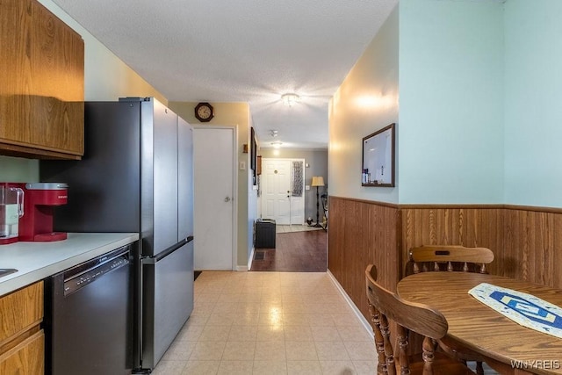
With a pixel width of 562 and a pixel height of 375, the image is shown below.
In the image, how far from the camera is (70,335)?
1068 millimetres

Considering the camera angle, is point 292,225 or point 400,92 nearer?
point 400,92

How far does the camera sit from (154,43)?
2141mm

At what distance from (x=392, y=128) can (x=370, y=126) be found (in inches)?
16.4

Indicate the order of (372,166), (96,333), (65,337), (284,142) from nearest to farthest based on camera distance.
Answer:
(65,337)
(96,333)
(372,166)
(284,142)

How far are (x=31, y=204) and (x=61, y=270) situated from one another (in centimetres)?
60

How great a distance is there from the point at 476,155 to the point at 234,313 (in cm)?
225

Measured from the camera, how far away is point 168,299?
69.9 inches

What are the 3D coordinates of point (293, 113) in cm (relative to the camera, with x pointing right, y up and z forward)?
(20, 116, 412)

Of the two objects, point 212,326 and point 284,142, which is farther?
point 284,142

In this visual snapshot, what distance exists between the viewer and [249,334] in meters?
2.04

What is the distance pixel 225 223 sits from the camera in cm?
362

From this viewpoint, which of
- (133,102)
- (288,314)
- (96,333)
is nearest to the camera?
(96,333)

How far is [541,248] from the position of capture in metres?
1.42

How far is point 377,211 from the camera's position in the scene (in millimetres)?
1918

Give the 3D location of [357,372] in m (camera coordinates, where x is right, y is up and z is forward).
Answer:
(0.47, -1.14, 1.62)

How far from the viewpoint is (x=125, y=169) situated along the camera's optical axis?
1576 mm

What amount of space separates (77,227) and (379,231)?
1.95 m

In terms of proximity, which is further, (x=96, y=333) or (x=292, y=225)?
(x=292, y=225)

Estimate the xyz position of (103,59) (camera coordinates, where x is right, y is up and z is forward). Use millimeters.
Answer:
(-1481, 1068, 2184)

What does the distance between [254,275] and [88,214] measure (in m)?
2.22

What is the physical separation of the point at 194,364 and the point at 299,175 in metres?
6.47

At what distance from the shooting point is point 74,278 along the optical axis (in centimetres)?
109
